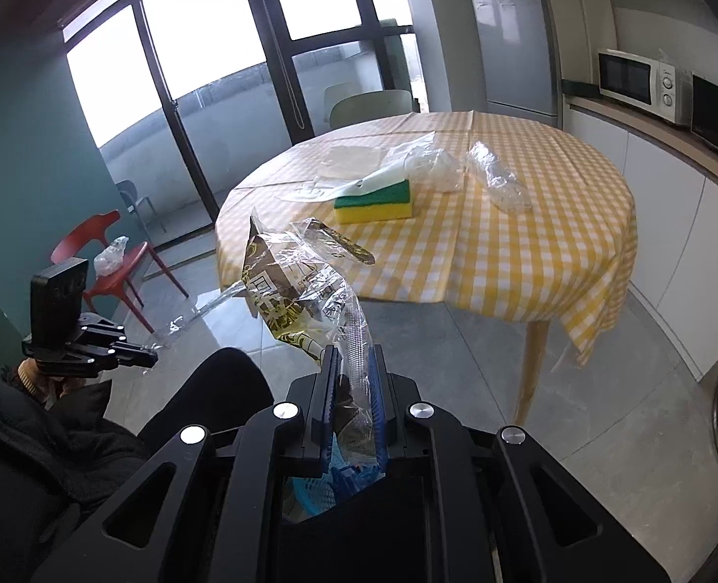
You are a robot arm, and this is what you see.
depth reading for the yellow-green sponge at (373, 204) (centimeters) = 33.4
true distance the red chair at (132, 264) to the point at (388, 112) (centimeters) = 149.1
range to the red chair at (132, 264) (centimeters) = 121.1
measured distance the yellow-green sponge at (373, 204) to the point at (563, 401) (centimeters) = 90.8
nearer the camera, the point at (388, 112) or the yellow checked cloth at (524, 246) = yellow checked cloth at (524, 246)
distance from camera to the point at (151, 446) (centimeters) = 32.7
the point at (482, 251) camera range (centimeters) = 27.1
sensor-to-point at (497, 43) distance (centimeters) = 103.2
